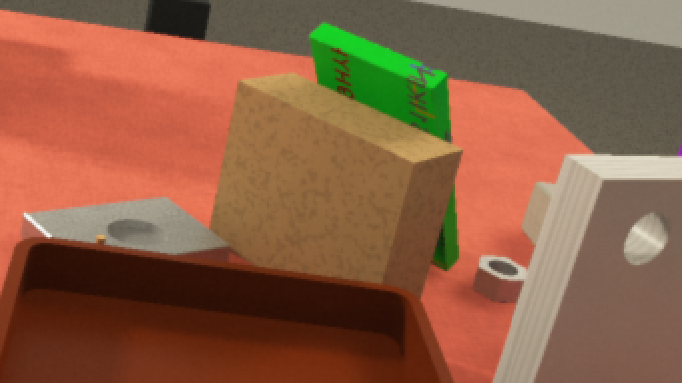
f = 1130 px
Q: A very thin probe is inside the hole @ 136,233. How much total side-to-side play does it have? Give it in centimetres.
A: 3 cm.
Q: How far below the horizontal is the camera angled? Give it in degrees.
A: 21°.
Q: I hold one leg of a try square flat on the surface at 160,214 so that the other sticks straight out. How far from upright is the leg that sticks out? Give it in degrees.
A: 1°.
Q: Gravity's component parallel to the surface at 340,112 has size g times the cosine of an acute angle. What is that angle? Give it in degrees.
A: 90°.
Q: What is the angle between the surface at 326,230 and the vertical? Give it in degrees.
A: 0°.
